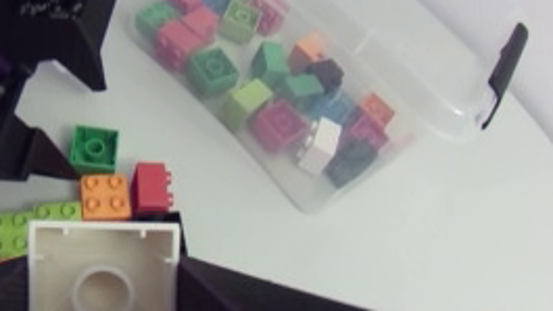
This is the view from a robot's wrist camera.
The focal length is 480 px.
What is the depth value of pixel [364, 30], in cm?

About 22.3cm.

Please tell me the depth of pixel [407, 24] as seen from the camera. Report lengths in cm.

About 38.6cm.

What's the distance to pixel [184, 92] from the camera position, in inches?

About 15.3in.

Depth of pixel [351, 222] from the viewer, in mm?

About 385mm.

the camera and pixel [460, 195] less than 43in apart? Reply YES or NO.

YES.

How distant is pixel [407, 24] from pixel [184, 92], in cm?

About 20.1cm.

